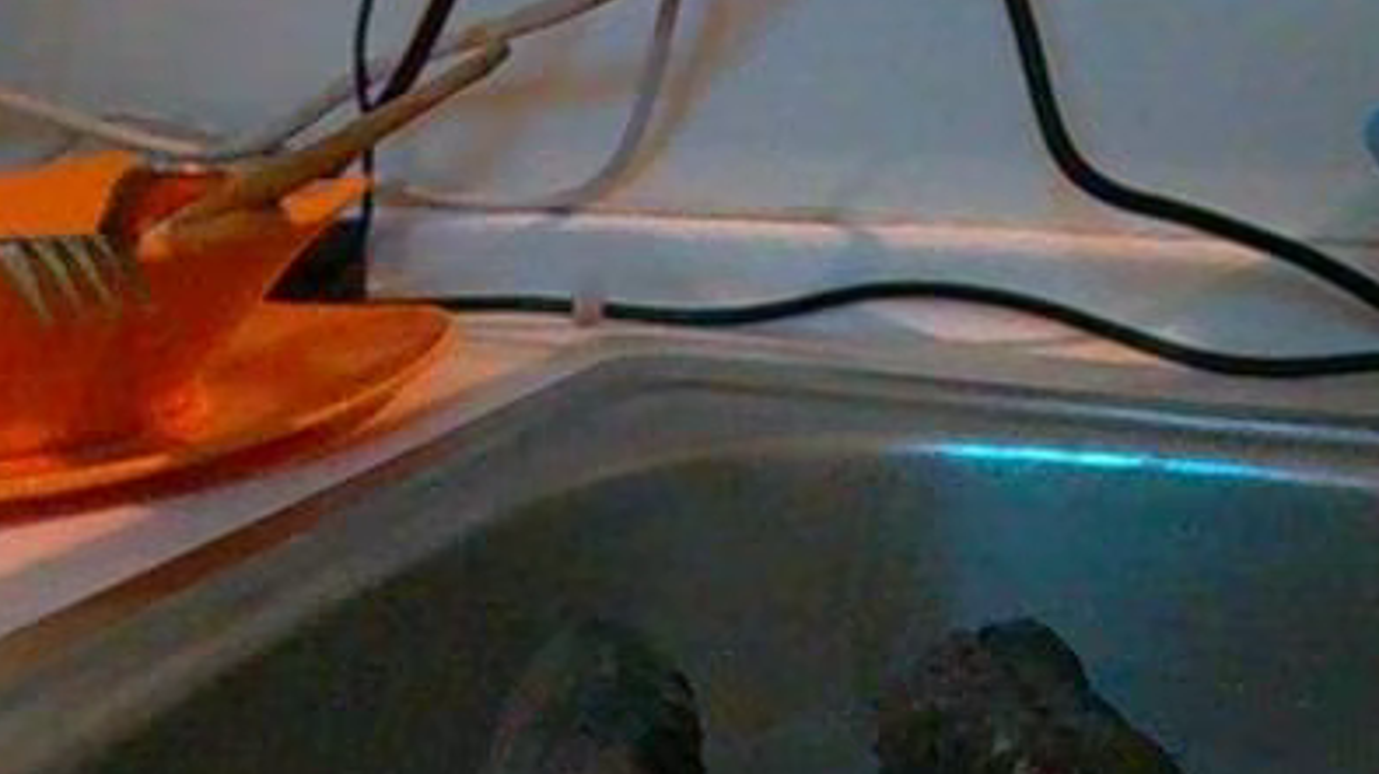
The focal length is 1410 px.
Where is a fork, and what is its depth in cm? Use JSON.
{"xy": [68, 274], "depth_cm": 28.5}
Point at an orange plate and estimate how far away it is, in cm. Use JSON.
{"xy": [365, 351], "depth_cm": 39.7}
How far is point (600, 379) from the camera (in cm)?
42.1
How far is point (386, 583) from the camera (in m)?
0.304
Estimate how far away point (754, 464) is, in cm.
37.9
